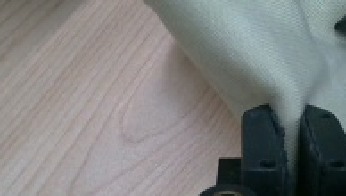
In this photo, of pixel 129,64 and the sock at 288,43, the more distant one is pixel 129,64.
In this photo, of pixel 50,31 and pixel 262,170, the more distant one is pixel 50,31.
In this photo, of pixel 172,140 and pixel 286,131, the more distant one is pixel 172,140.
